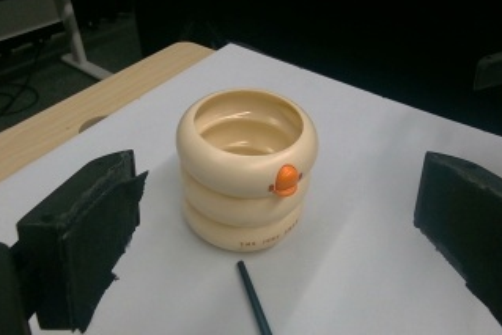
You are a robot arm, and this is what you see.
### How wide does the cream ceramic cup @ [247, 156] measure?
87 mm

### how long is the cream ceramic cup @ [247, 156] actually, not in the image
124 mm

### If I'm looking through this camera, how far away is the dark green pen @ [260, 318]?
232 mm

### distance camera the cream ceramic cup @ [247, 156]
213 mm

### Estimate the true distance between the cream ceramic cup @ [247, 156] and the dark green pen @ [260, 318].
113 mm

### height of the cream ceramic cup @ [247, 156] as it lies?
99 mm

